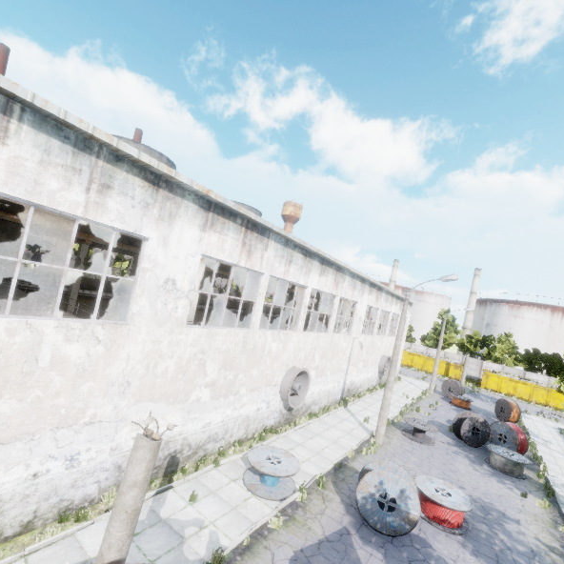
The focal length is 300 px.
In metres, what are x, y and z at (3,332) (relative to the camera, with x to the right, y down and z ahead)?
(-6.09, 1.11, 6.68)

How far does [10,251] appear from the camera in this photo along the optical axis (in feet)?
68.0

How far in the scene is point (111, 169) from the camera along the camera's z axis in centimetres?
804

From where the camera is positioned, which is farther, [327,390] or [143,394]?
[327,390]

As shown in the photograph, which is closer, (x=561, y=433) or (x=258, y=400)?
(x=258, y=400)

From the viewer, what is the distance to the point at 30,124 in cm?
663

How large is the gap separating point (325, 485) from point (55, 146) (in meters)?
14.2

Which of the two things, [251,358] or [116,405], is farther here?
[251,358]

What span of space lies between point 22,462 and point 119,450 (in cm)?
248

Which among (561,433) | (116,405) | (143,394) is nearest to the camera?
(116,405)

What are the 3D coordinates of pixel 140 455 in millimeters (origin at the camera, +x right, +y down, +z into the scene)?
(-2058, 2537, 4385)

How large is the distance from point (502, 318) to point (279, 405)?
80.7 metres

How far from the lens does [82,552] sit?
288 inches

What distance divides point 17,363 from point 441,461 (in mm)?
19642

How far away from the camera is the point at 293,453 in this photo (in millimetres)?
14284

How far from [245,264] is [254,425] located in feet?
26.5

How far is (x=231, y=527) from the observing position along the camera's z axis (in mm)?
9027

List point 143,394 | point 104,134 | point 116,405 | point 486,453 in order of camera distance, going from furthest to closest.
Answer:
point 486,453, point 143,394, point 116,405, point 104,134

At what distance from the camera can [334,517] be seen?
34.0ft

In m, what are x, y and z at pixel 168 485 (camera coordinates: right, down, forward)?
(-3.82, 6.85, 10.09)

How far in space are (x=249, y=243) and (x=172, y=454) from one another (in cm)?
847

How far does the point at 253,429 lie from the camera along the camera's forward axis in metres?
14.8

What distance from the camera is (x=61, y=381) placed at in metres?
7.72
